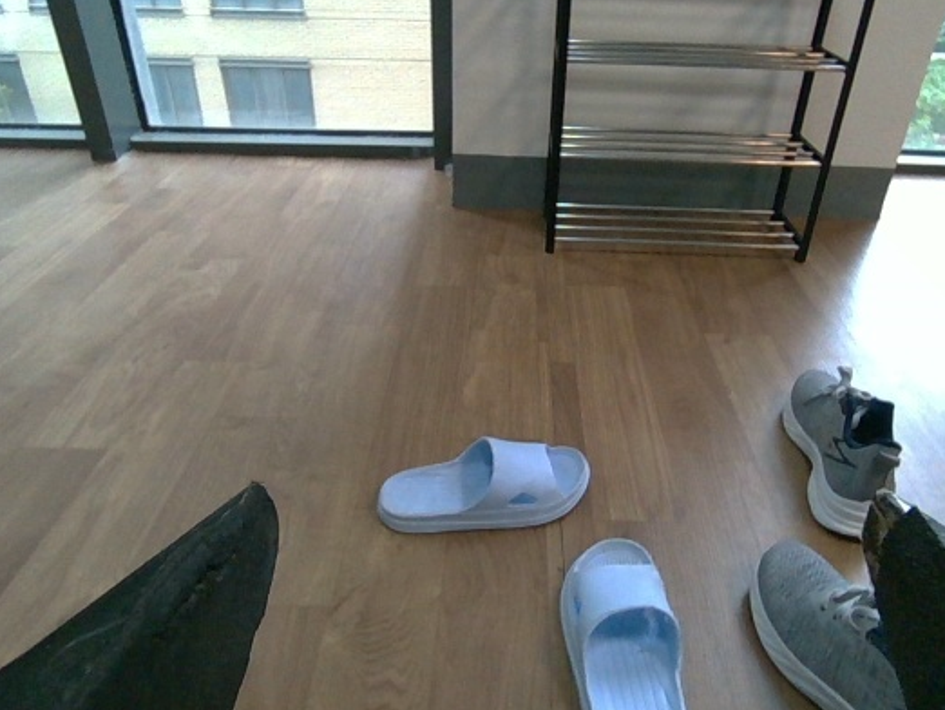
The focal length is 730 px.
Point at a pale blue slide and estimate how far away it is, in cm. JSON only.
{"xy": [621, 633], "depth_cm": 63.0}
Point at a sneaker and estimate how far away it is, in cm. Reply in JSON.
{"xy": [795, 614], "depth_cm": 63.1}
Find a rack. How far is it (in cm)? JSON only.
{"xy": [578, 225], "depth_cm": 145.6}
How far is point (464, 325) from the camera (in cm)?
112.6
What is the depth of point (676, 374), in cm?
101.4
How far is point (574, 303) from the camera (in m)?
1.188
